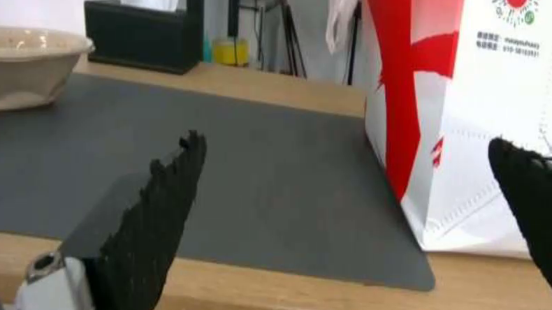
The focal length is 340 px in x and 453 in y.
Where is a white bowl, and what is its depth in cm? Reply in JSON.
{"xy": [29, 63], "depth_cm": 43.8}
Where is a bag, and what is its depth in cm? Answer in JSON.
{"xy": [506, 4], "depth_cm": 30.5}
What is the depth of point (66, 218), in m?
0.333
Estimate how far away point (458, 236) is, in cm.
36.3
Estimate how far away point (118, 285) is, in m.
0.078
